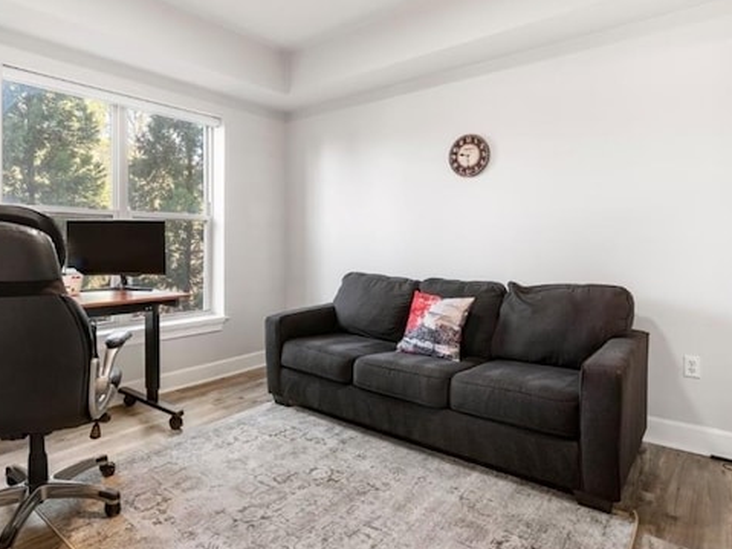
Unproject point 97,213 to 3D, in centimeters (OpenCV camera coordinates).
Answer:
(-188, -43, 327)

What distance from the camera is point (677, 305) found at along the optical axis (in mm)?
2725

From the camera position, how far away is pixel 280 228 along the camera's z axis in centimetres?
451

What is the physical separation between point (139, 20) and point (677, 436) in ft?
13.0

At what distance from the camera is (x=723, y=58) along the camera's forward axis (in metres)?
2.54

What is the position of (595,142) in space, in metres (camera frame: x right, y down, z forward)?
(1.36, -0.79, 2.93)

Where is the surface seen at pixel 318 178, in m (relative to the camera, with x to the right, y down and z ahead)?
(-0.43, -0.87, 4.29)

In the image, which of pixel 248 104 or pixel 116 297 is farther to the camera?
pixel 248 104

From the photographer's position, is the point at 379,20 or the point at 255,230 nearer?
the point at 379,20

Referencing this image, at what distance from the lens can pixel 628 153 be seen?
2.82 meters

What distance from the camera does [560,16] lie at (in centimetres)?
261

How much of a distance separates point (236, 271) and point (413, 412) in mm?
2169

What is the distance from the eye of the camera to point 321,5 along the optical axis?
3.10 m

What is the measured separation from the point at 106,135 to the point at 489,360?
2983 mm

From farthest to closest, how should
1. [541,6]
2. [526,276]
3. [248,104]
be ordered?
[248,104] → [526,276] → [541,6]

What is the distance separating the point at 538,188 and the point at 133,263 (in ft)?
8.76

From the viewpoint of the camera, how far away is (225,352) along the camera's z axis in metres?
4.06

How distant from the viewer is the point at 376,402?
2761mm

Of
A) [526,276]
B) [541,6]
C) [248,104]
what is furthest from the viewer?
[248,104]

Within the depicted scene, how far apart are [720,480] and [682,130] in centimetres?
177

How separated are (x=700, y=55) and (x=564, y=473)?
2245 mm

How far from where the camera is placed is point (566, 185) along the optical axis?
3048 mm
